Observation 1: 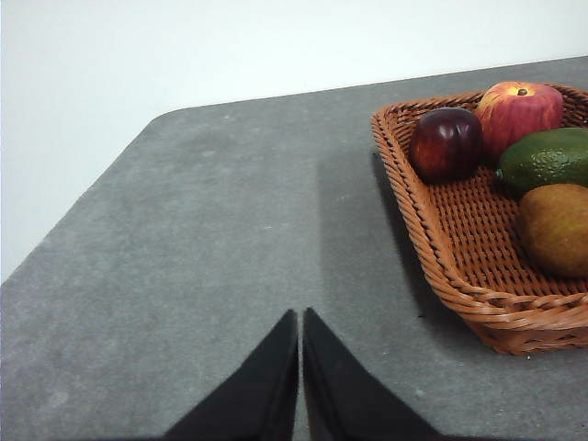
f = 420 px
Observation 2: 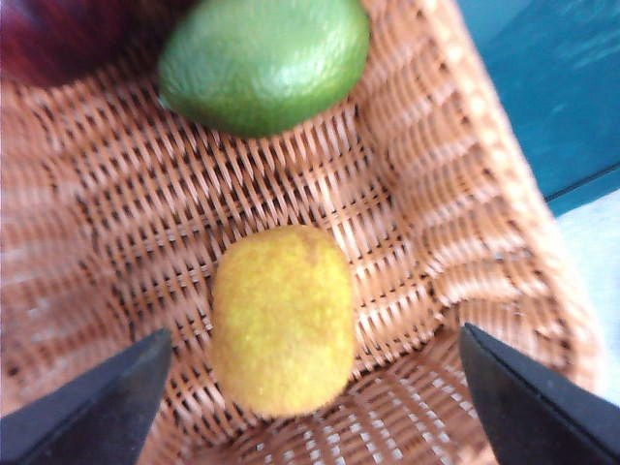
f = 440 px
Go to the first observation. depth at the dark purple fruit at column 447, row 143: 34.6 cm
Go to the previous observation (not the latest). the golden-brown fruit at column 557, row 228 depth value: 24.0 cm
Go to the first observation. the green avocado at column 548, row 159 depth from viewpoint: 30.6 cm
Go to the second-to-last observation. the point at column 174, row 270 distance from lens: 33.9 cm
